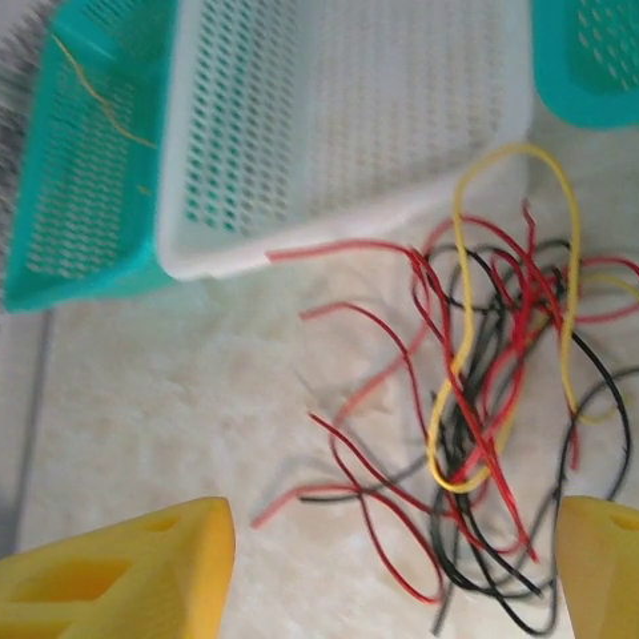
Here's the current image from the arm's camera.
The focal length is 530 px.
Question: State whether the white basket at pixel [328, 119] lies to the right or left of the teal basket at pixel [633, 45] as seen in the image.
Answer: Left.

Question: Measured from the camera, is the teal basket at pixel [633, 45] closer or farther than the white basket at pixel [328, 119]?
Answer: Closer.

Question: To move away from the white basket at pixel [328, 119], should the gripper go up or down in the image?
Answer: Down.

